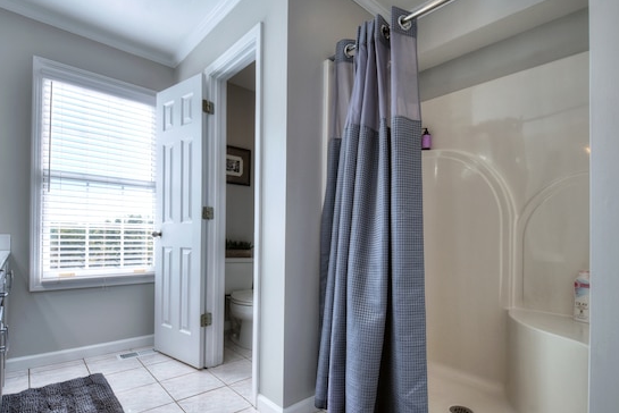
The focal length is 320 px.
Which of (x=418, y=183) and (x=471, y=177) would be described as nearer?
(x=418, y=183)

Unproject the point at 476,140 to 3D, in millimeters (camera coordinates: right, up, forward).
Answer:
(1020, 402, 1926)

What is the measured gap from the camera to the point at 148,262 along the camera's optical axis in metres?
2.66

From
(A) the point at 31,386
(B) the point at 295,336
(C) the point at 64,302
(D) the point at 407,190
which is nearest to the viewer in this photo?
(D) the point at 407,190

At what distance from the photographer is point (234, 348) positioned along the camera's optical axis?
2590 millimetres

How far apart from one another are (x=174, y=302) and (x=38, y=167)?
131 cm

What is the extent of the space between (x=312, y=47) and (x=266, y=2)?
375 millimetres

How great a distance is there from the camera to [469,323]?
1861mm

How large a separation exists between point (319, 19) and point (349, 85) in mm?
420

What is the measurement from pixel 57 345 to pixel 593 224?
120 inches

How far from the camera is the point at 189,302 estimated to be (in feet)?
7.36

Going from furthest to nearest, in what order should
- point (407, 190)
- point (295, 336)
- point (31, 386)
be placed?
point (31, 386), point (295, 336), point (407, 190)

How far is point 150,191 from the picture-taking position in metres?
2.70

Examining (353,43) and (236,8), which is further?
(236,8)

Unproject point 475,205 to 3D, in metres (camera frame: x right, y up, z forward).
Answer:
(1.00, 0.00, 1.89)

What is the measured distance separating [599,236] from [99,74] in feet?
10.2

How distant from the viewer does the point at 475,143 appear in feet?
6.33

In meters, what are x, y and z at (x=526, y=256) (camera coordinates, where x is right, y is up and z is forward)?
(1.20, -0.28, 1.70)

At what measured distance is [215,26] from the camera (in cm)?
229

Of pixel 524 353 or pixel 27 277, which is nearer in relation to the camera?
pixel 524 353

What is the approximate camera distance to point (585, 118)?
156 centimetres

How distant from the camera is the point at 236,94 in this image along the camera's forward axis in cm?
328

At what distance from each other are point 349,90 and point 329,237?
78cm
